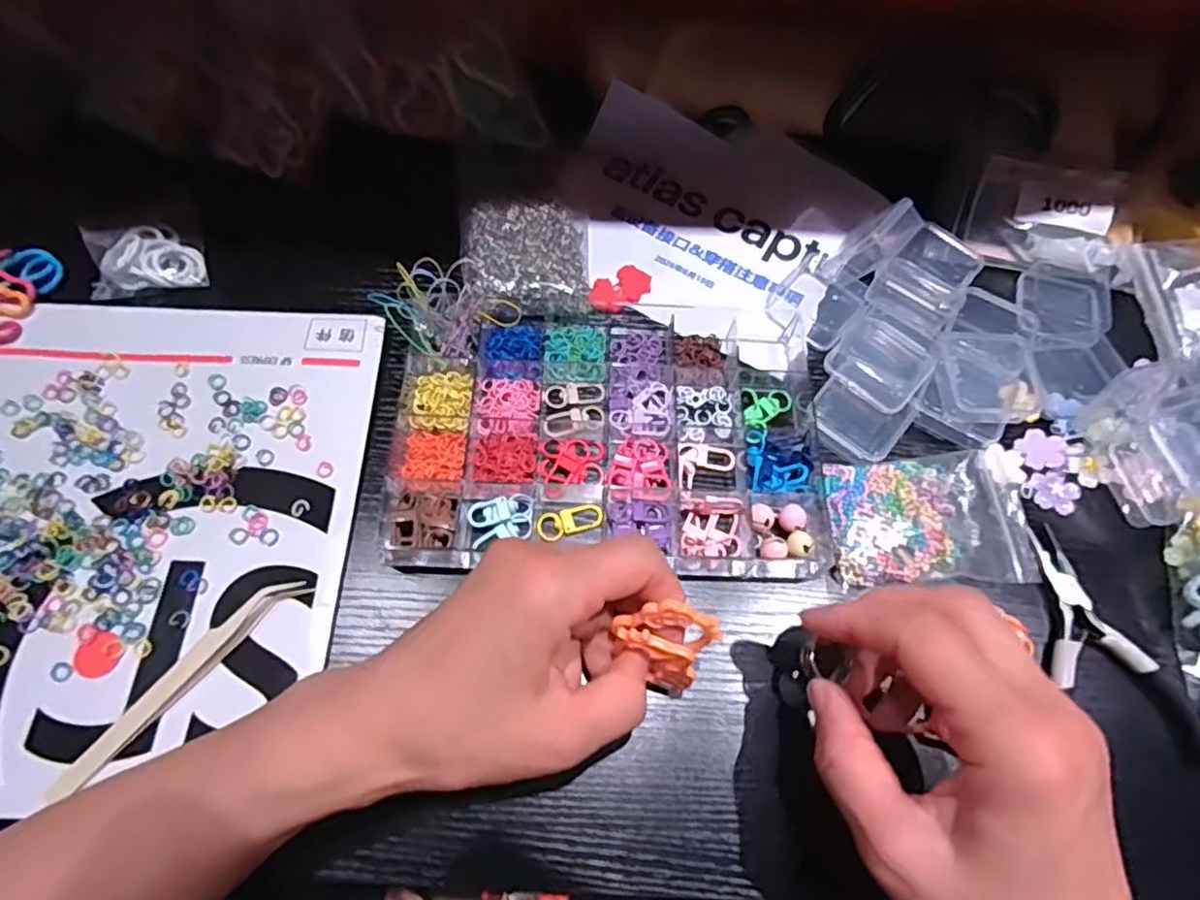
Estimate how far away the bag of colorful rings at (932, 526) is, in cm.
32.2
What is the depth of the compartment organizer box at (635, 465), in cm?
33.6
